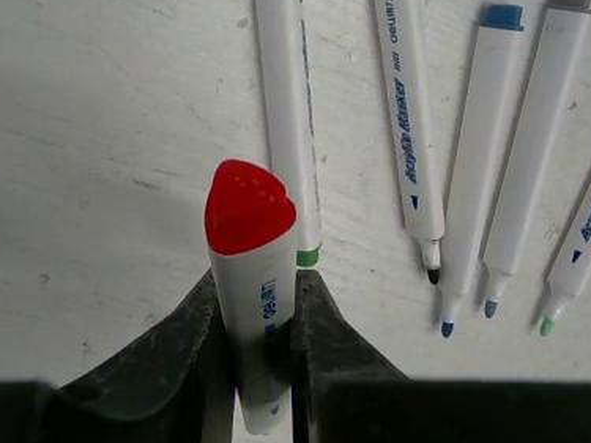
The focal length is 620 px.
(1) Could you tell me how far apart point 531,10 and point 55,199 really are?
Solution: 0.153 m
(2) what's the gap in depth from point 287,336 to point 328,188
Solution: 0.080 m
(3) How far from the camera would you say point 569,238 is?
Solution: 0.222 m
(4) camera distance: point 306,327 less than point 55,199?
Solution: yes
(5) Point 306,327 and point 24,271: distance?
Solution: 0.109 m
